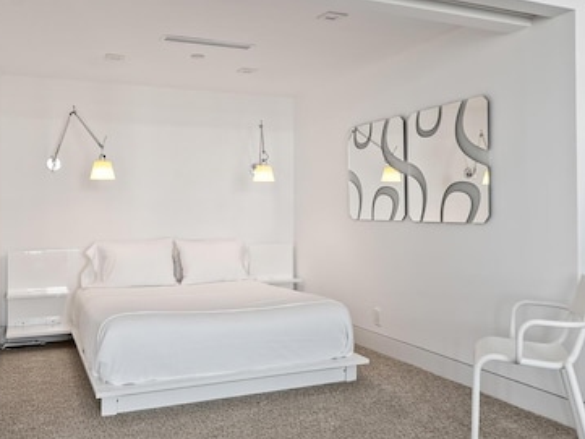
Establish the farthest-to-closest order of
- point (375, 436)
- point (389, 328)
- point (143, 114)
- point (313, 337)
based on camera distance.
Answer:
point (143, 114) > point (389, 328) > point (313, 337) > point (375, 436)

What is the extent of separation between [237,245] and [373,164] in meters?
1.63

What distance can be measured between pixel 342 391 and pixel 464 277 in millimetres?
1107

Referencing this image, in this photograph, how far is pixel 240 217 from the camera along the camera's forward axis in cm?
632

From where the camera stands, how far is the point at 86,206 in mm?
5746

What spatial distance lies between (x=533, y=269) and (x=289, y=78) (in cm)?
296

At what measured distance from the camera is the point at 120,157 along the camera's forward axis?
587 cm

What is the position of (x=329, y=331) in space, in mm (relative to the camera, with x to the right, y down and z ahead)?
(247, 744, 4089)

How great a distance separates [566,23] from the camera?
10.9ft

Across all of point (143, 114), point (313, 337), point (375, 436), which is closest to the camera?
point (375, 436)

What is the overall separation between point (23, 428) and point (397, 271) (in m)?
2.83

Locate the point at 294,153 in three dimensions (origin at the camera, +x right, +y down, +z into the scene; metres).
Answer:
(0.02, -0.70, 6.51)

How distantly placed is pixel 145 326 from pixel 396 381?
175cm

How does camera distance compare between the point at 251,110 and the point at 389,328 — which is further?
the point at 251,110

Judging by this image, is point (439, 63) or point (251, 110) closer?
point (439, 63)

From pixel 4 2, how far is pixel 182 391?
2.52 m

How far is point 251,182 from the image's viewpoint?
20.9 feet

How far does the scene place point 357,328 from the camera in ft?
17.7

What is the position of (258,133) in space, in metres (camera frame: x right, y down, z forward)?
(-0.35, -0.89, 6.39)

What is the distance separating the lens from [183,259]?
5.64 metres

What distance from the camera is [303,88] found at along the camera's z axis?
6.10 meters

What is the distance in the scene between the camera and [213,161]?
623cm

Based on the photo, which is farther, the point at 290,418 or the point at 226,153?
the point at 226,153
